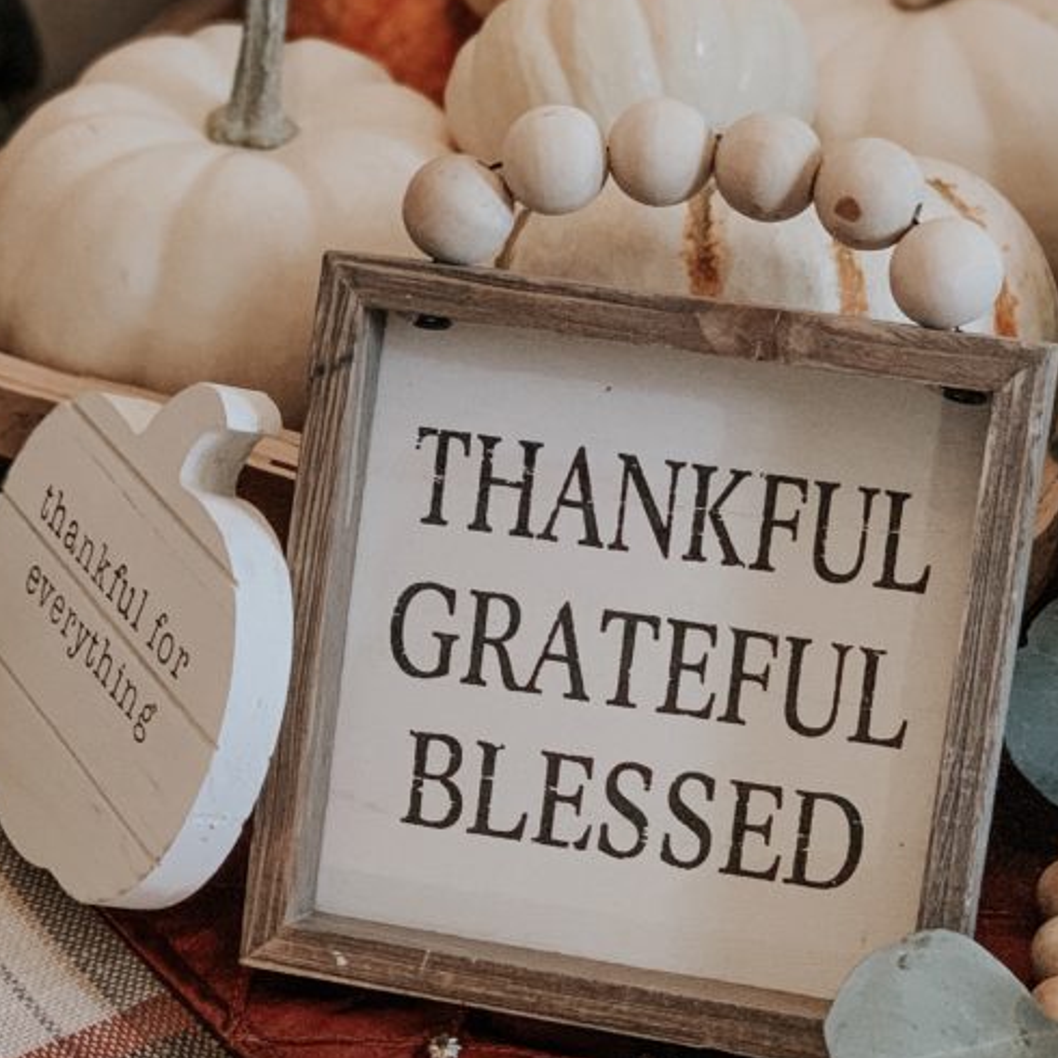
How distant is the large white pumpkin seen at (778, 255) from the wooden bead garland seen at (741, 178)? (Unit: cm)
4.2
